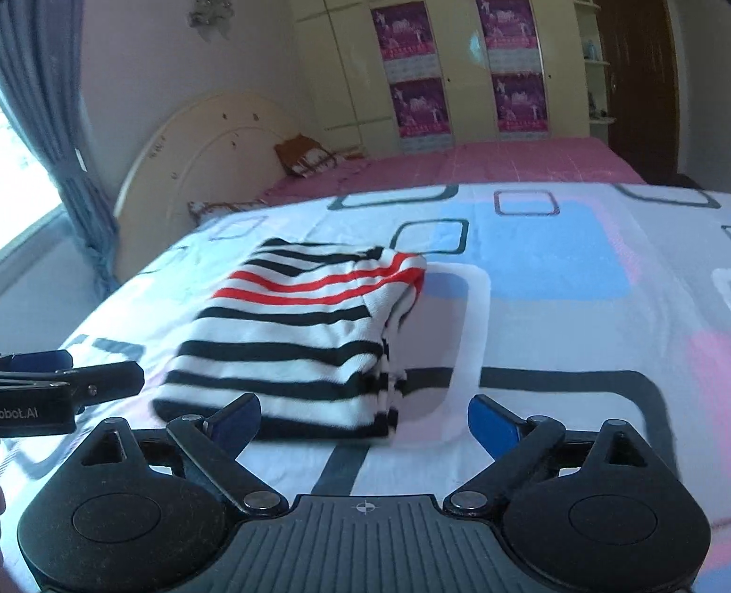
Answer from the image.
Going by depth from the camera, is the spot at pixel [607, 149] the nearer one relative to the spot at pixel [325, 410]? no
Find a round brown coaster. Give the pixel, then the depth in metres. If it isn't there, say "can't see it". can't see it
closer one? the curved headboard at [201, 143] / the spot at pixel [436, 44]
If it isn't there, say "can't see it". the curved headboard at [201, 143]
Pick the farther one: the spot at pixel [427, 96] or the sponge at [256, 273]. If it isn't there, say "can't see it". can't see it
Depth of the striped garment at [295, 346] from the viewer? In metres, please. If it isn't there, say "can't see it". 0.27 meters
